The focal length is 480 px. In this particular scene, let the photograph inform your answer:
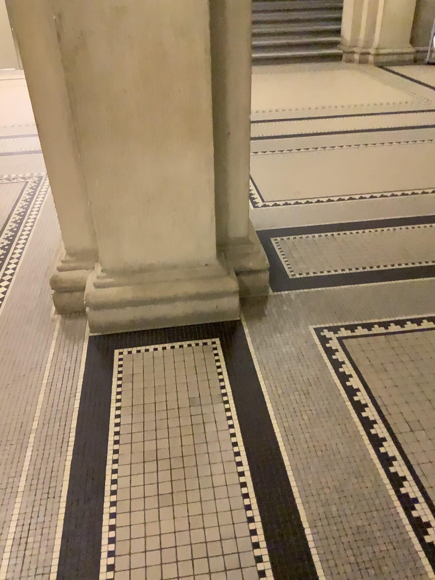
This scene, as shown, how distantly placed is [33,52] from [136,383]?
53.8 inches

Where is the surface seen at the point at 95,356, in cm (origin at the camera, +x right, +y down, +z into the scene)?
(-54, 32, 214)

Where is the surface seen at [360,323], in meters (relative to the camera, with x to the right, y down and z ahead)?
(0.68, 0.19, 2.27)

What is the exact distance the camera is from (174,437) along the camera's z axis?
5.74ft

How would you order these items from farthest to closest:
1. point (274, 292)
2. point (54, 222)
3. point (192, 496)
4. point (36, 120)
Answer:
point (54, 222), point (274, 292), point (36, 120), point (192, 496)

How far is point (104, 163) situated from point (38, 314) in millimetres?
932

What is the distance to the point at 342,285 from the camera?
2555 mm

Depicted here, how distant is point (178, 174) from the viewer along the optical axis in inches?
78.9

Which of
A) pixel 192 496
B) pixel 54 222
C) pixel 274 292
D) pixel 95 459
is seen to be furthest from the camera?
pixel 54 222

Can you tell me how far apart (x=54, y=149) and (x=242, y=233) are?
0.94 m

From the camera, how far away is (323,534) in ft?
4.71

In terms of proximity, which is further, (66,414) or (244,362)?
(244,362)

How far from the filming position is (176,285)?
7.32 feet

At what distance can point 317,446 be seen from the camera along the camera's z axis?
5.55 feet

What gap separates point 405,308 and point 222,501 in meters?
1.37

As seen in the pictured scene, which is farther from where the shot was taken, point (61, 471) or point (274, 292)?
point (274, 292)

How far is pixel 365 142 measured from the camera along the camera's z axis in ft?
15.2

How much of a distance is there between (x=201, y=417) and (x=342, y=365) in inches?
25.5

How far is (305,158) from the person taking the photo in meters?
4.28

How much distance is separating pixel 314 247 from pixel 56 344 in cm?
160

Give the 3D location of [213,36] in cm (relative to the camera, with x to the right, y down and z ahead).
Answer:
(-1, -97, 188)

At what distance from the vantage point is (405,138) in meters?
4.74
